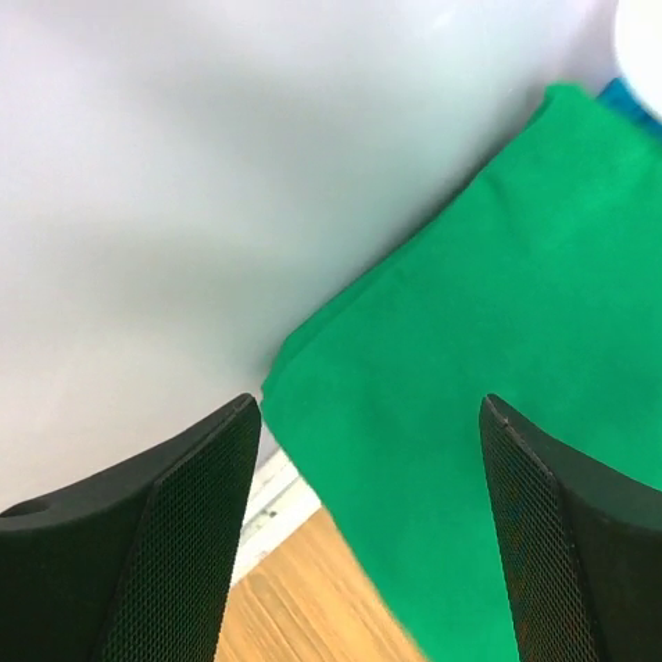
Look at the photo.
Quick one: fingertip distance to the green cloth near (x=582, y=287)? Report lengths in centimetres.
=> approx. 12 centimetres
